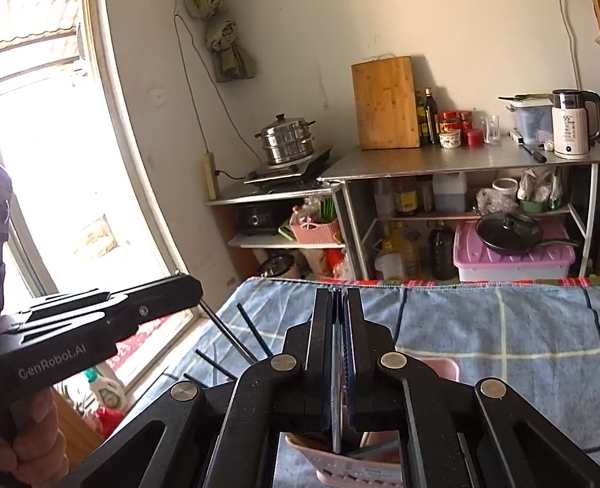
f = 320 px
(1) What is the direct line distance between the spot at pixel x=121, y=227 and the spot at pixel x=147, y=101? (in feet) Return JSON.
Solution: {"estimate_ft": 8.9}
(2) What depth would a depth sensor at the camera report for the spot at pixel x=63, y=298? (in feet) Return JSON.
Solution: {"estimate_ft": 0.5}
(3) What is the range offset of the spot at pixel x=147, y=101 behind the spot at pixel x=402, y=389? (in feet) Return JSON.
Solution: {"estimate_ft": 3.9}
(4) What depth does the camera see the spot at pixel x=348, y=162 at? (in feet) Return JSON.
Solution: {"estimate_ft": 4.6}
